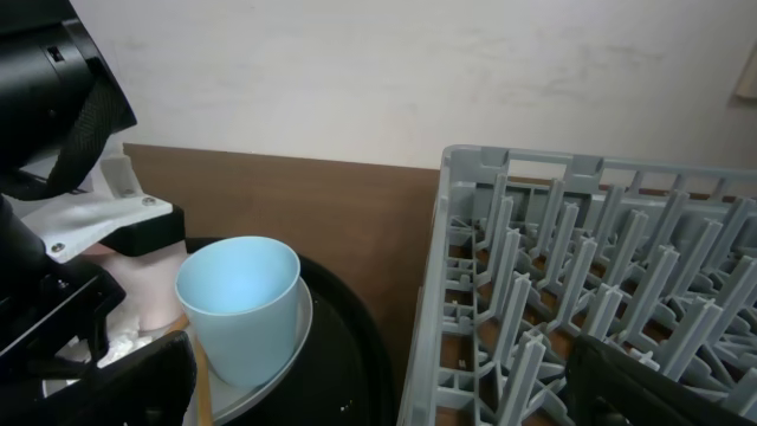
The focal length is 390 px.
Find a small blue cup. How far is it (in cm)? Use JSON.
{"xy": [238, 277], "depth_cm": 27.7}
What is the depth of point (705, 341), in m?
0.291
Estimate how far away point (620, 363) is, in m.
0.076
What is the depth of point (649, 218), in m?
0.413
